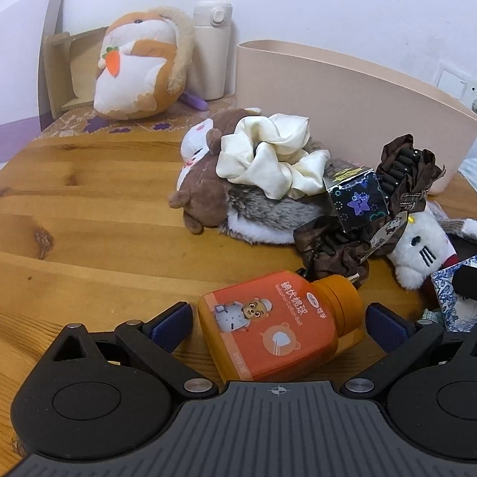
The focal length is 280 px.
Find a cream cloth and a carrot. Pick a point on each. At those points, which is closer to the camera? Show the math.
Cream cloth: pixel (283, 169), depth: about 17.0 cm
Carrot: pixel (111, 57), depth: about 25.2 cm
Comparison: 17.0 < 25.2
Closer: cream cloth
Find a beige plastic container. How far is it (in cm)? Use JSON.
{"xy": [358, 105], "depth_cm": 23.7}
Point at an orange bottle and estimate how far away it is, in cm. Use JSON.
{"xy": [275, 327], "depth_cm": 11.7}
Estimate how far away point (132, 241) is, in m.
0.191
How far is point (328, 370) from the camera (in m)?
0.148
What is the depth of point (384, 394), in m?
0.060
